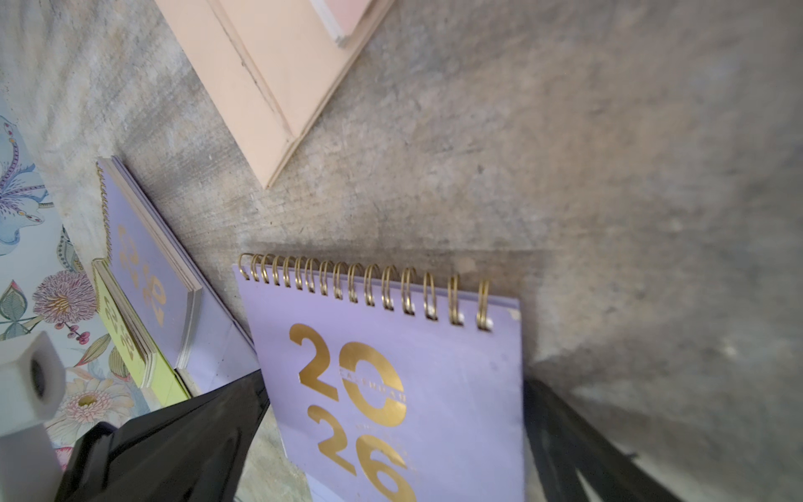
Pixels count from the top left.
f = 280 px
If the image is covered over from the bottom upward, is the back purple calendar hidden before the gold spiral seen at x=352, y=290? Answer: yes
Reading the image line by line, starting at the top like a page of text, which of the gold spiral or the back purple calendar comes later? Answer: the back purple calendar
